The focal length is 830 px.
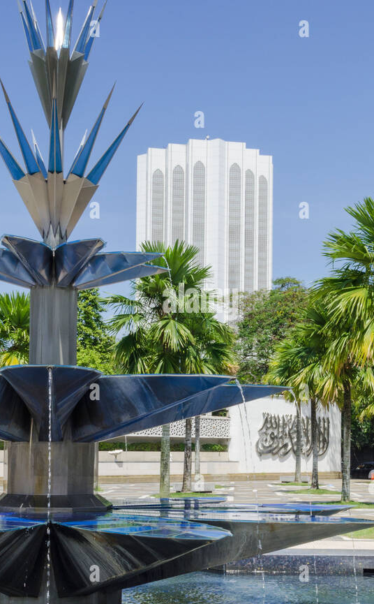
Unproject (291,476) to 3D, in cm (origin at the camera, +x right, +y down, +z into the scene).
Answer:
(630, 1055, 4978)

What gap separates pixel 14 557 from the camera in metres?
8.48

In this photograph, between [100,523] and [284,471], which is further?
[284,471]

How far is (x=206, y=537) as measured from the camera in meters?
7.87

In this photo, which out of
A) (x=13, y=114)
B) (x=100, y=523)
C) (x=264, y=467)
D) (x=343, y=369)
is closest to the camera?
(x=100, y=523)

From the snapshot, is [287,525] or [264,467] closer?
[287,525]

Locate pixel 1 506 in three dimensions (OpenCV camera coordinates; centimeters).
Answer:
(-219, 242, 979)

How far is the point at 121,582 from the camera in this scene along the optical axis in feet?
28.9

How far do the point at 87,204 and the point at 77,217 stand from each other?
208 millimetres

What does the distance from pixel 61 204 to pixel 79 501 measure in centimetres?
359

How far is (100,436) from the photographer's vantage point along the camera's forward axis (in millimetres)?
9643

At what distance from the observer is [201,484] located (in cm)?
3956

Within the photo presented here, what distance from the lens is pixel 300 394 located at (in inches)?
1267

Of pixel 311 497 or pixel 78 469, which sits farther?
pixel 311 497

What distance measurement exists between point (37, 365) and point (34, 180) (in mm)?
2859

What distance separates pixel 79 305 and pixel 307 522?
136 feet

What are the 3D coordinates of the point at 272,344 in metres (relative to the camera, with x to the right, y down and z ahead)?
(6.25, 3.12, 60.61)

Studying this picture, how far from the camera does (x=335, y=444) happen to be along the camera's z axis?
5319 centimetres

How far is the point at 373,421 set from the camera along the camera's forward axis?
57450 millimetres

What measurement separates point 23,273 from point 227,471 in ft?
130

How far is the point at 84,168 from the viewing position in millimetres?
10163

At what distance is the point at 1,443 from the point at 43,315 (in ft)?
110

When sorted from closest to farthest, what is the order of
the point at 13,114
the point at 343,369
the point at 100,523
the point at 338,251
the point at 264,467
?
the point at 100,523 → the point at 13,114 → the point at 338,251 → the point at 343,369 → the point at 264,467
